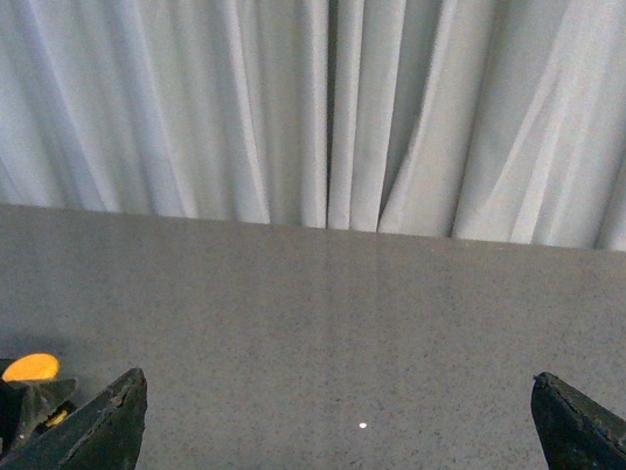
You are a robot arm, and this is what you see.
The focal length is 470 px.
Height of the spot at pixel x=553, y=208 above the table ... 0.06m
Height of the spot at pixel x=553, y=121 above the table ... 0.17m
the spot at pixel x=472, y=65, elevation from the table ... 0.22m
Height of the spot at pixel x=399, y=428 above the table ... 0.00m
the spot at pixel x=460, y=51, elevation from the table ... 0.24m
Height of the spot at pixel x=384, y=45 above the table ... 0.25m
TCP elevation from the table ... 0.23m
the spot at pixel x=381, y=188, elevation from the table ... 0.07m
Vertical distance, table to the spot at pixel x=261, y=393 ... 0.00m
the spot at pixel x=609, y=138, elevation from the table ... 0.15m
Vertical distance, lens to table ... 0.30m
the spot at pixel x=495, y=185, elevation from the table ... 0.09m
